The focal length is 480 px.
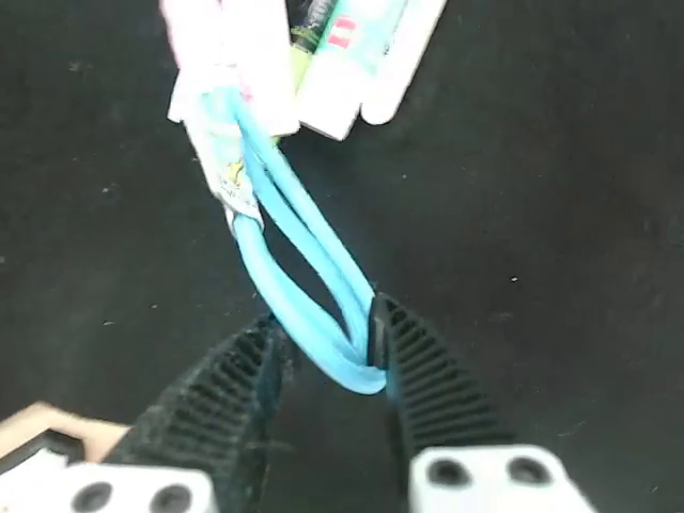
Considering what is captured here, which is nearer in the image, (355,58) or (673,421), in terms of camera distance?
(355,58)

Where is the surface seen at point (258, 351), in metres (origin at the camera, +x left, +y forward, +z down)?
(0.018, 0.111, 0.022)

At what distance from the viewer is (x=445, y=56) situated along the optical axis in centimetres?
17.7

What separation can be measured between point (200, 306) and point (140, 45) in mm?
92

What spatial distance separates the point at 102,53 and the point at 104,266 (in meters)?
0.072

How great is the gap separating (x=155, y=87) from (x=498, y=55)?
12.3 cm

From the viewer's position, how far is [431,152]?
18.5 cm

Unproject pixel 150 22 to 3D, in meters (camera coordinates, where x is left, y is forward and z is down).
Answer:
(0.061, 0.160, -0.076)

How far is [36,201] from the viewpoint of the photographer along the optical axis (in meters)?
0.165

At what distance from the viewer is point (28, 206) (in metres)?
0.165

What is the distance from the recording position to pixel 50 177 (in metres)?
0.164

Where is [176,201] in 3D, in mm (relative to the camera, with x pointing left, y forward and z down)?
(57, 173, -18)

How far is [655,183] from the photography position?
0.201m

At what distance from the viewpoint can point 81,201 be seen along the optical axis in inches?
6.59

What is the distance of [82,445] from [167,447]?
0.129m

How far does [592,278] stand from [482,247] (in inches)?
2.05

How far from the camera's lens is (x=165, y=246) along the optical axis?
17.6 centimetres

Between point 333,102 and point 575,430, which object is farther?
point 575,430

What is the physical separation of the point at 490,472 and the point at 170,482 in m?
0.050

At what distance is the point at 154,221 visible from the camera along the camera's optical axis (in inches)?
6.82
